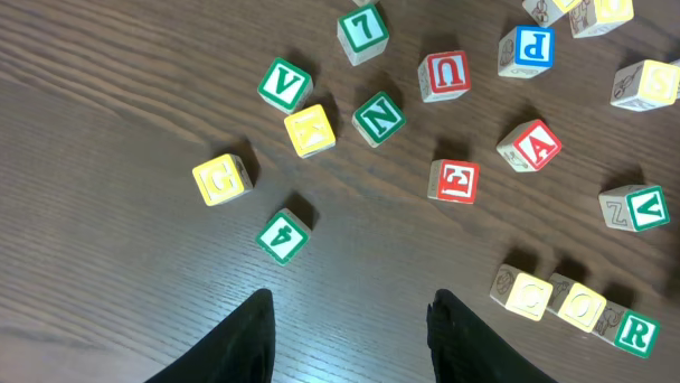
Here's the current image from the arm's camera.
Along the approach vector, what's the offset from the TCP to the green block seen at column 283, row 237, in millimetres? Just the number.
150
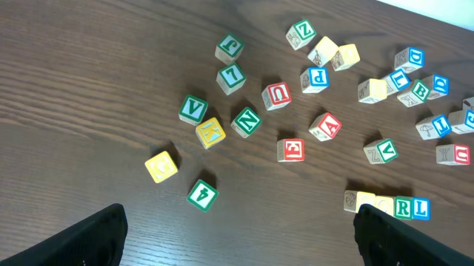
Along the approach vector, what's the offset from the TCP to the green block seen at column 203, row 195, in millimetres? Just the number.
165
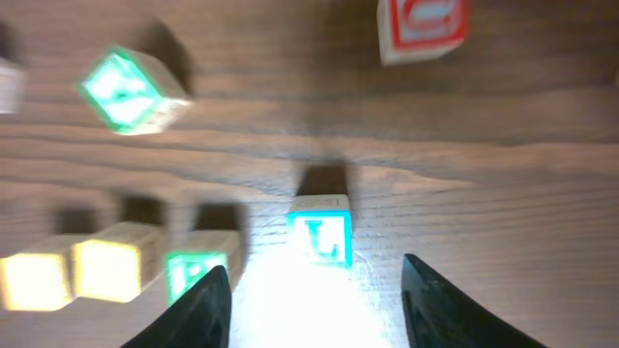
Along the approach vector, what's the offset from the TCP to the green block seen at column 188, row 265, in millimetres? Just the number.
50
